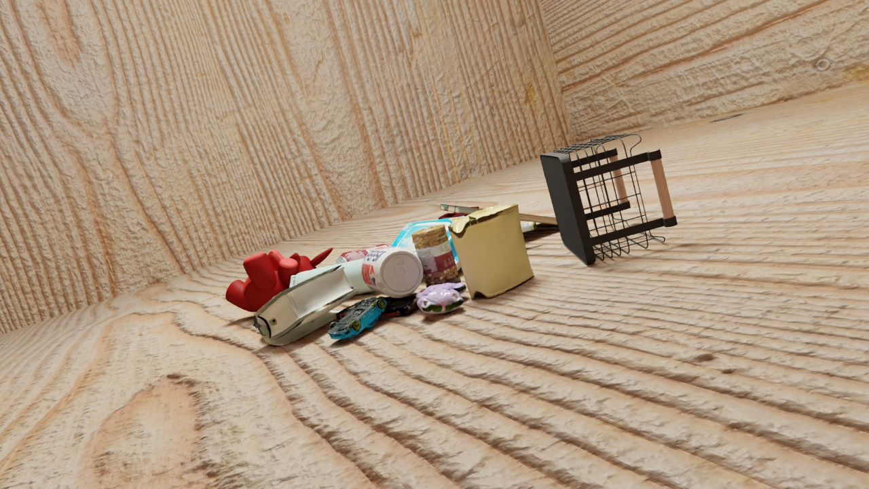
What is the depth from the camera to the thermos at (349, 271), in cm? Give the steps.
Edge pixels: (290, 287), (361, 273)
Actual size across the view ≈ 14.0 cm
Size in the image = √((361 - 290)² + (287 - 273)²) = 72 px
Focal length ≈ 620 px
Distance = focal length · actual size / size in the image = 620 · 14.0 / 72 = 120.6 cm
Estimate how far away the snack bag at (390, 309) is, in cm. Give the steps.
Edge pixels: (336, 314), (417, 306)
Actual size across the view ≈ 12.8 cm
Size in the image = √((417 - 336)² + (314 - 306)²) = 81 px
Distance = focal length · actual size / size in the image = 620 · 12.8 / 81 = 98.0 cm
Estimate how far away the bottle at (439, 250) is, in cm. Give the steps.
Edge pixels: (427, 227), (444, 283)
Actual size across the view ≈ 9.2 cm
Size in the image = √((444 - 427)² + (283 - 227)²) = 59 px
Distance = focal length · actual size / size in the image = 620 · 9.2 / 59 = 96.7 cm
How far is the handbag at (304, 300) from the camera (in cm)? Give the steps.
Edge pixels: (259, 332), (350, 283)
Actual size across the view ≈ 17.1 cm
Size in the image = √((350 - 259)² + (332 - 283)²) = 103 px
Distance = focal length · actual size / size in the image = 620 · 17.1 / 103 = 102.9 cm
